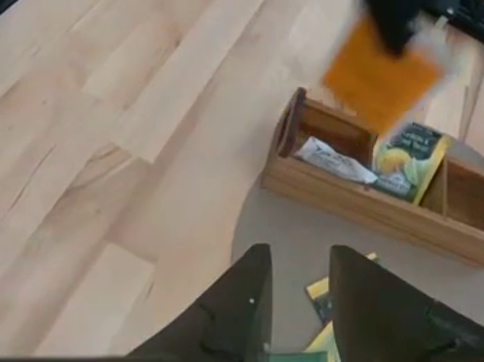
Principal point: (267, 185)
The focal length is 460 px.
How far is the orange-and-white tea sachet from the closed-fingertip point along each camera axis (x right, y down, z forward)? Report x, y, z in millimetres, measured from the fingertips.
(57, -83, 149)
